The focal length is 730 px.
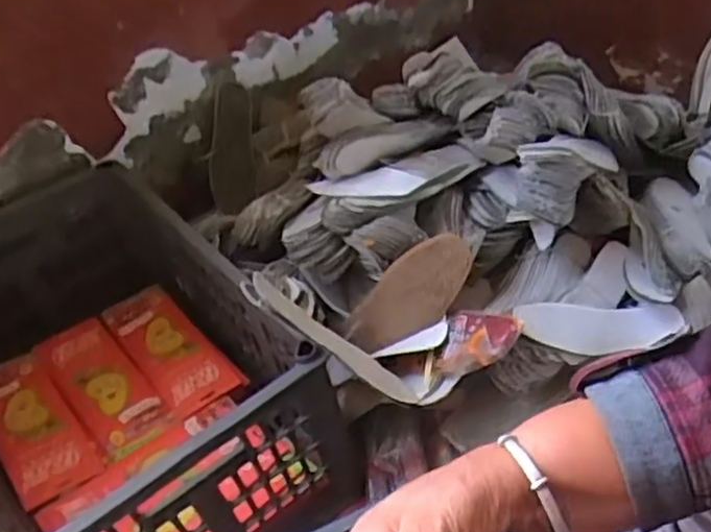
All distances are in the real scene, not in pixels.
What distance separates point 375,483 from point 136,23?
2.372ft

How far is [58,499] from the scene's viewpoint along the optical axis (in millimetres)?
910

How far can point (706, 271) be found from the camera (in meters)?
0.813

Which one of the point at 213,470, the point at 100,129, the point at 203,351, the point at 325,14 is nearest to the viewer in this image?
the point at 213,470

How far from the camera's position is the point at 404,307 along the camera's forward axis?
0.869 m

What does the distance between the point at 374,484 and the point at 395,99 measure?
508 millimetres

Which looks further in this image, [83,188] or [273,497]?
[83,188]

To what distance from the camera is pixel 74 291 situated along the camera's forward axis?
1.152 metres

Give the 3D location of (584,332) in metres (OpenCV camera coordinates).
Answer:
(0.252, 0.072, 0.771)

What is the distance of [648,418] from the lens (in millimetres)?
324

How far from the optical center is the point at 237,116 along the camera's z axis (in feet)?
4.151

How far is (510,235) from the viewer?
3.007 feet

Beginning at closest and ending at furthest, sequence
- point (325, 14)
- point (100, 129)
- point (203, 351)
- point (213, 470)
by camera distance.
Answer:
point (213, 470) < point (203, 351) < point (100, 129) < point (325, 14)

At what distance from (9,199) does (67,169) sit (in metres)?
0.086

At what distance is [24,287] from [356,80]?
73.3 cm

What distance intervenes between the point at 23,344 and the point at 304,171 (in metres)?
0.459

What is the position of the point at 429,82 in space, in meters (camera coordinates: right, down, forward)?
(0.102, -0.236, 0.977)

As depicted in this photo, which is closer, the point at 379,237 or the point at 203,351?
the point at 379,237

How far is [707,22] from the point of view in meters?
1.251

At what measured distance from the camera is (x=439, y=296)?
848 mm

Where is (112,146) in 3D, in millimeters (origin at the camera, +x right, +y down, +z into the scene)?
(-343, -168, 1180)

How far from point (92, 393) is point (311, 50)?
2.279 feet

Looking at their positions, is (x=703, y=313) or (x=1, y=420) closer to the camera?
(x=703, y=313)
